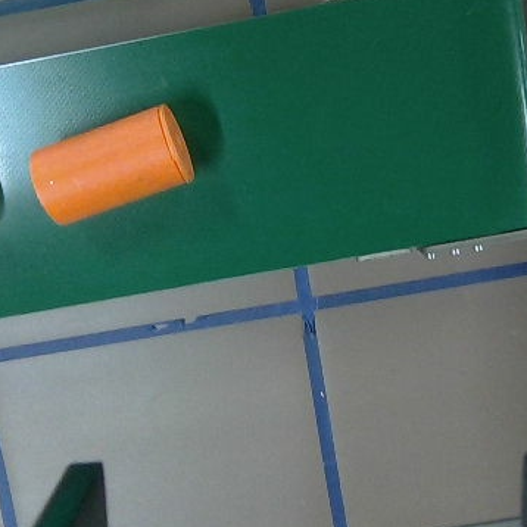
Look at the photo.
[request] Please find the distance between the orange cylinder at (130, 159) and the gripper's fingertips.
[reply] 9.8 in
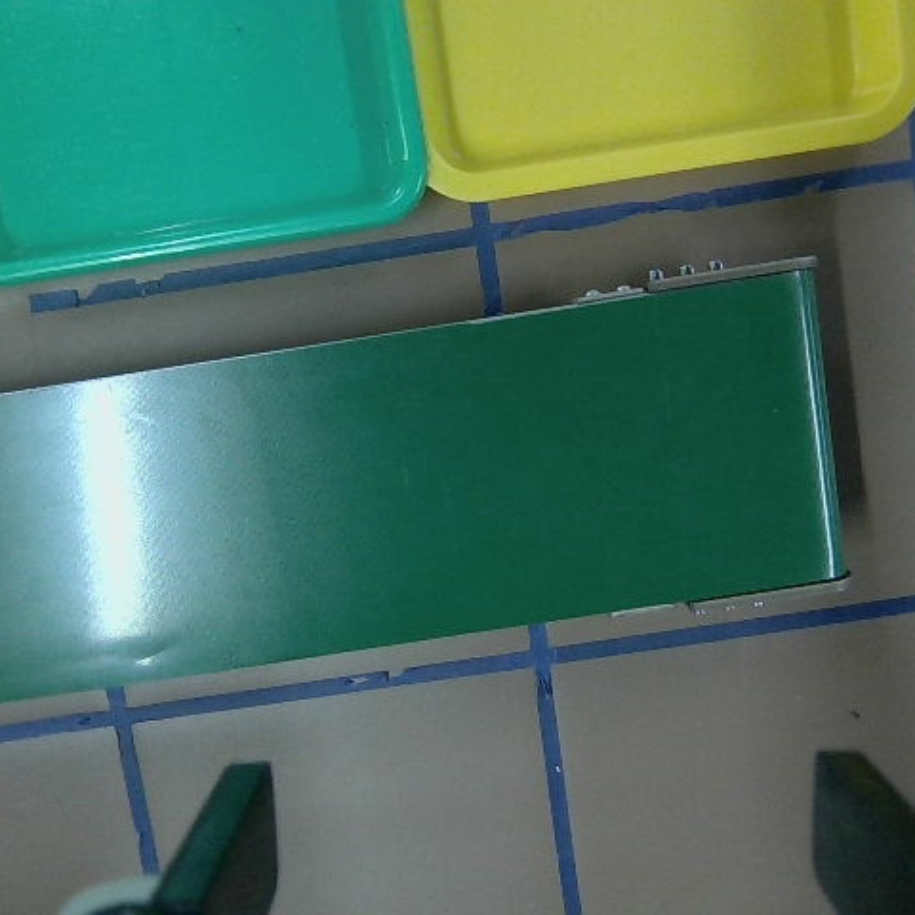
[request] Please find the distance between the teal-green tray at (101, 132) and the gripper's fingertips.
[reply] 17.2 in
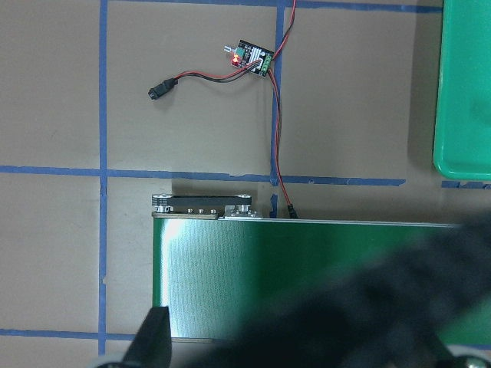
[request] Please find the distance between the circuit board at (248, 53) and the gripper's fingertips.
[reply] 15.7 in
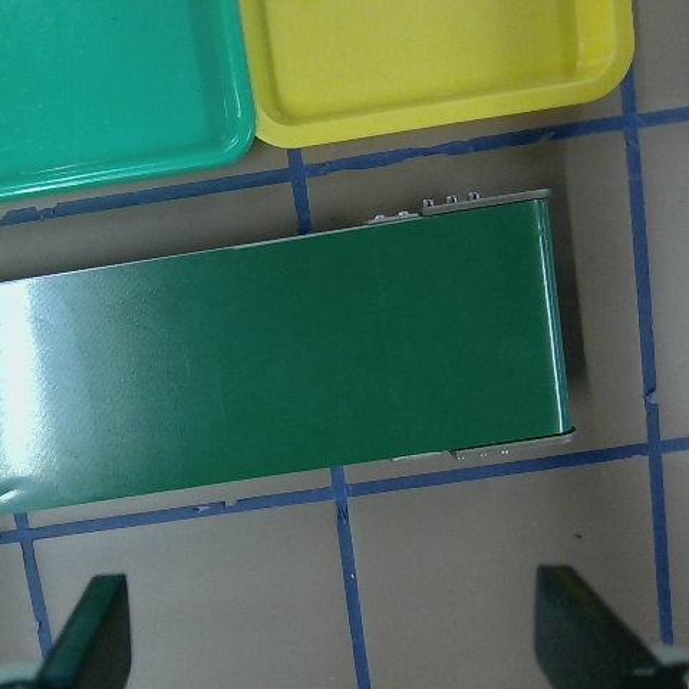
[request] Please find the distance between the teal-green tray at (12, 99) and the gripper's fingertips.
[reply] 17.1 in
